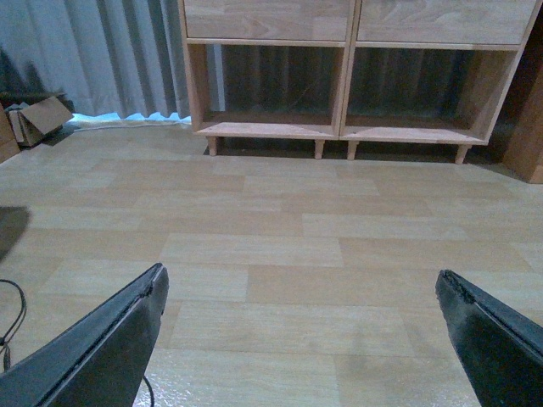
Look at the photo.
Checking: how far is pixel x=292, y=338 from my camera right now? Use centimetres. Return JSON. -> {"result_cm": 68.7}
For pixel x=259, y=191 and pixel x=41, y=294, which is farther from the camera? Return JSON. -> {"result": "pixel x=259, y=191"}
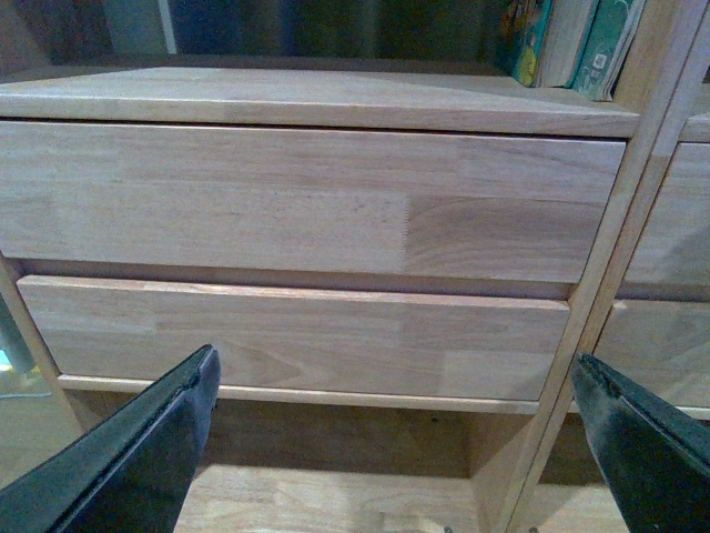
Checking: how far is pixel x=326, y=264 from my camera right now? Use centimetres. Return JSON. -> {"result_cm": 42.1}
For pixel x=166, y=114 and pixel x=43, y=72, which is farther from the camera? Return JSON. -> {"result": "pixel x=43, y=72"}
